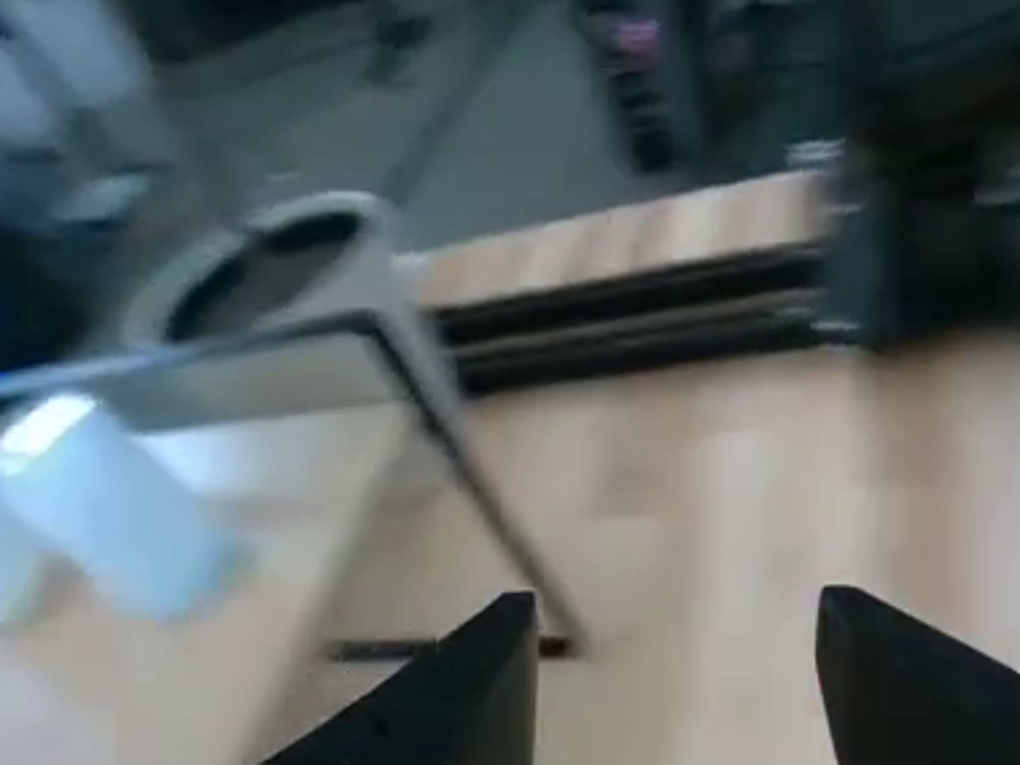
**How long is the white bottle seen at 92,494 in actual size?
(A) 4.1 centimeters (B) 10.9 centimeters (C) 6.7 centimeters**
(C) 6.7 centimeters

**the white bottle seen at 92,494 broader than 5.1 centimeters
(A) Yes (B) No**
(B) No

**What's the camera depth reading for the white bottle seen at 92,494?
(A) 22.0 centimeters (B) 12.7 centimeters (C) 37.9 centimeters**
(A) 22.0 centimeters

